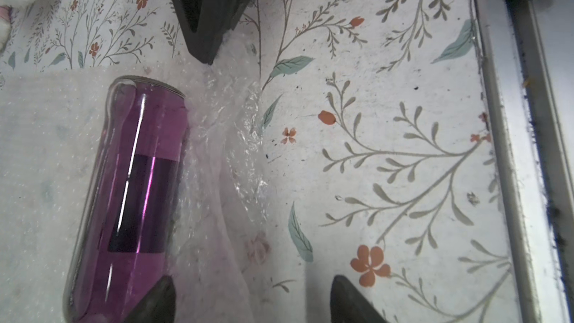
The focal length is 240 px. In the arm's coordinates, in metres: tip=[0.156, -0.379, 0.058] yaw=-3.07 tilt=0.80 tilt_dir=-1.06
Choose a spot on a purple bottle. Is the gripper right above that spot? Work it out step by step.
Purple bottle: pixel (118, 260)
Where the gripper would land: (291, 264)
Gap right in the image ≈ -0.093 m
Gap up in the image ≈ 0.002 m
Image right, in the arm's axes = (cos(yaw), sin(yaw)) = (cos(-3.07), sin(-3.07)) = (-0.997, -0.072)
Image up, in the arm's axes = (-sin(yaw), cos(yaw)) = (0.072, -0.997)
Move = gap right * image right + gap up * image up = -0.093 * (-0.997, -0.072) + 0.002 * (0.072, -0.997) = (0.093, 0.005) m
Goal = tip + move = (0.156, -0.379) + (0.093, 0.005) = (0.249, -0.374) m
Distance to move = sqrt(0.093^2 + 0.005^2) = 0.093 m
Lined up (within 0.02 m)? 0.093 >= 0.02, so no
